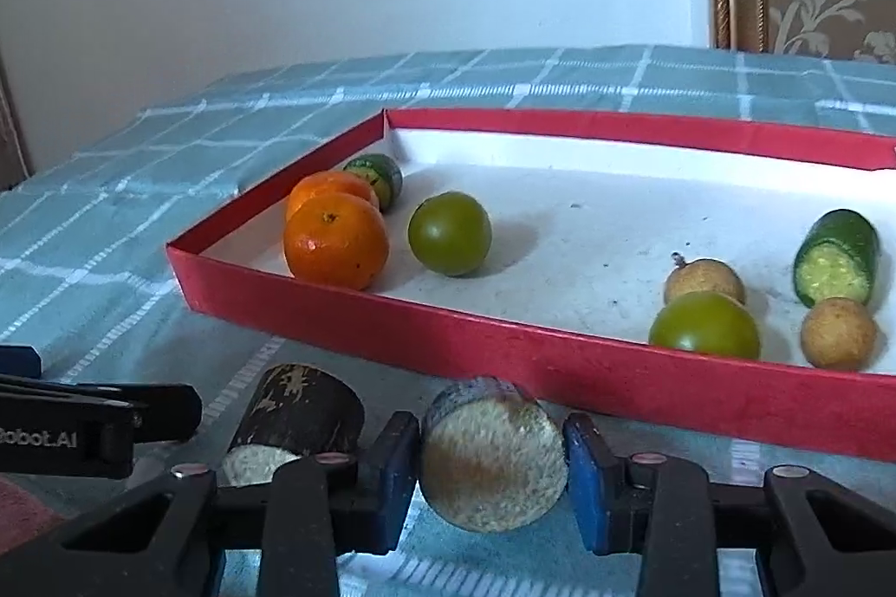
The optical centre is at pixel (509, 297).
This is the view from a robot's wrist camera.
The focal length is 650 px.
- What is the position of the cut cucumber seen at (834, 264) in mm, measured from the camera along the axes x right, y down, z forward?
= 122, -3, 206
